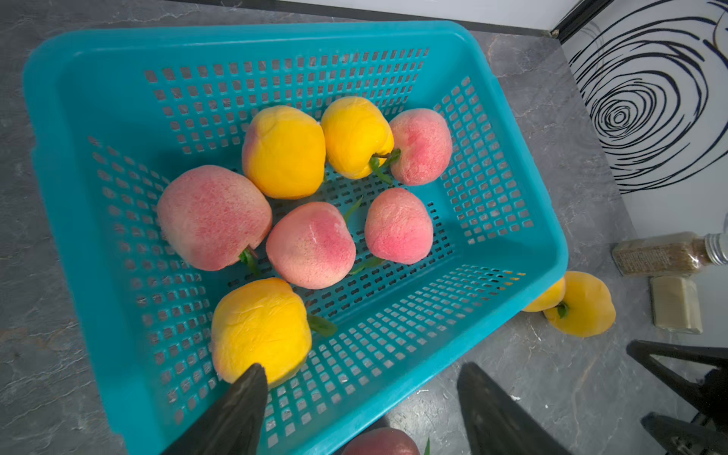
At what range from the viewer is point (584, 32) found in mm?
541

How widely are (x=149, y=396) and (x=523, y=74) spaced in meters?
0.623

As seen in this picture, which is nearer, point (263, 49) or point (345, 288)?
point (263, 49)

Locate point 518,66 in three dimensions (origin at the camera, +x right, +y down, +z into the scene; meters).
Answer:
(0.283, -0.276, 0.460)

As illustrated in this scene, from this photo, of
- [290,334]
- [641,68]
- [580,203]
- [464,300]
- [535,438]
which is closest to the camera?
[535,438]

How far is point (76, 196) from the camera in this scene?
0.129m

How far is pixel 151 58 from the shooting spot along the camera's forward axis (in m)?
0.160

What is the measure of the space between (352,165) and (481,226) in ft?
0.570

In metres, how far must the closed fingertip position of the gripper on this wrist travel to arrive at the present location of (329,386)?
0.106

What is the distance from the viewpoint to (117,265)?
0.442 ft

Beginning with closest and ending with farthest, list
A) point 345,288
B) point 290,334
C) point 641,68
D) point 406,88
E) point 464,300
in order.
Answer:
point 290,334 < point 464,300 < point 345,288 < point 406,88 < point 641,68

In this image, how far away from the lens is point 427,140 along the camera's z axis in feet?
0.849

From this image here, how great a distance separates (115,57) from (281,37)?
0.102 meters

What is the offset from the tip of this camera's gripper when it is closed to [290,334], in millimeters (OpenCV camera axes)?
(-50, 18, 83)

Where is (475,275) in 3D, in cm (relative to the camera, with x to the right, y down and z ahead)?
(12.4, 4.7, 27.7)

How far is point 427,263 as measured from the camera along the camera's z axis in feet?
1.025

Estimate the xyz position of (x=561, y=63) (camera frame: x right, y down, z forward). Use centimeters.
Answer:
(40.5, -31.6, 51.6)

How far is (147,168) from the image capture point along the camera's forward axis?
7.73 inches

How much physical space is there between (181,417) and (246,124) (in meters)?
0.209

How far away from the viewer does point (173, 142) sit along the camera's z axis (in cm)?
21.4

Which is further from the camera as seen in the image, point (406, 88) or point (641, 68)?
point (641, 68)

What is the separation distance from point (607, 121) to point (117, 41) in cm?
77.4

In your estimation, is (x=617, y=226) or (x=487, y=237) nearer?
(x=487, y=237)

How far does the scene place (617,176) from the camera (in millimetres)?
537

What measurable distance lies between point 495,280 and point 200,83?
30.0 centimetres

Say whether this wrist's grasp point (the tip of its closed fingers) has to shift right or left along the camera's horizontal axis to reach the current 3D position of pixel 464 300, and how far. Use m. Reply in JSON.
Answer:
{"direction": "right", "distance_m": 0.096}

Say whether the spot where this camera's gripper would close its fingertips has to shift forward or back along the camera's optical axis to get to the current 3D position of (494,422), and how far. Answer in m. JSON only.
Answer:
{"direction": "back", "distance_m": 0.024}
